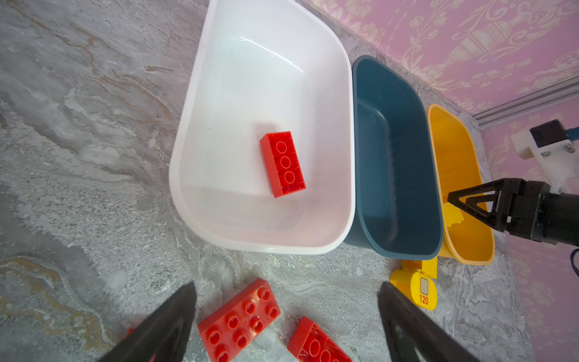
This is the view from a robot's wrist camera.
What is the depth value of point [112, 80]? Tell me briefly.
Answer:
Approximately 7.1 inches.
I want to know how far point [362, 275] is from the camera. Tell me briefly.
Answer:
Roughly 10.8 inches from the viewpoint.
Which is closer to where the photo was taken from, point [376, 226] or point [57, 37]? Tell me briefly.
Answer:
Point [57, 37].
